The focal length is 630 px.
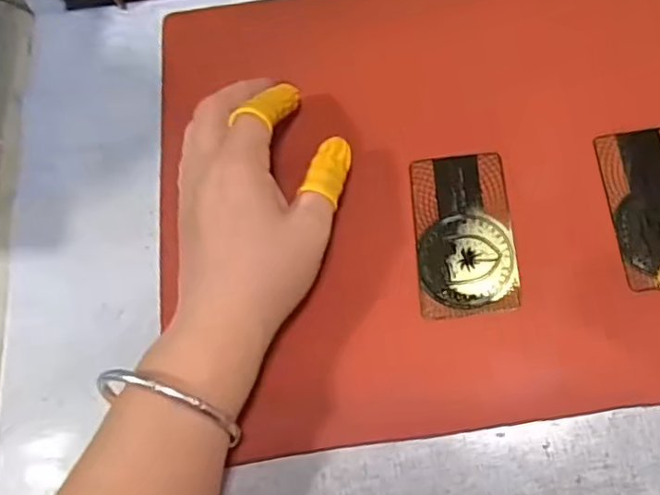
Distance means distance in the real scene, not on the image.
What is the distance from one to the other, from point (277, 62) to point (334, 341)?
6.54 inches

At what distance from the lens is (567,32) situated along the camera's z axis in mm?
357

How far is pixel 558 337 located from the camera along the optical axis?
0.903 ft

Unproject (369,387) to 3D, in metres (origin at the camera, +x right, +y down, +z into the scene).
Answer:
(0.020, 0.064, 0.291)

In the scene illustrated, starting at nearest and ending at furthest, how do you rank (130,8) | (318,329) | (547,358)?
(547,358) → (318,329) → (130,8)

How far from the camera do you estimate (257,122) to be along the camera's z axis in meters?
0.307

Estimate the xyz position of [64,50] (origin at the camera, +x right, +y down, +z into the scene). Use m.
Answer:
(-0.152, -0.117, 0.412)

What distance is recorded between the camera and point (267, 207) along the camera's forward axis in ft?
0.935

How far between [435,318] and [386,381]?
0.038 meters

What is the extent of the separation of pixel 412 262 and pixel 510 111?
10.4cm

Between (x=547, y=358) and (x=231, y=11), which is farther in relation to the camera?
(x=231, y=11)

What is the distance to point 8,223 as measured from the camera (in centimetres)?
37.7

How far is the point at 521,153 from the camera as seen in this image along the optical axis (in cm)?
31.9

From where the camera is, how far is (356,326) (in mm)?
303

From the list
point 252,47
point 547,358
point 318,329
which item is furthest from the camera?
point 252,47

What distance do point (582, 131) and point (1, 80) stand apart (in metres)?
0.338

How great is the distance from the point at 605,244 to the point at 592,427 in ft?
0.287

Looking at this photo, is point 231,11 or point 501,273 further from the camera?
point 231,11

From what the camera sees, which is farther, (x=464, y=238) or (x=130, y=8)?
(x=130, y=8)

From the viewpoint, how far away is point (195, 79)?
37.3 cm

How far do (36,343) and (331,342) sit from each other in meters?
0.152

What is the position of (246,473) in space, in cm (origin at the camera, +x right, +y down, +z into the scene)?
(-3.5, 10.4, 30.6)

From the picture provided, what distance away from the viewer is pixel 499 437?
28.4cm
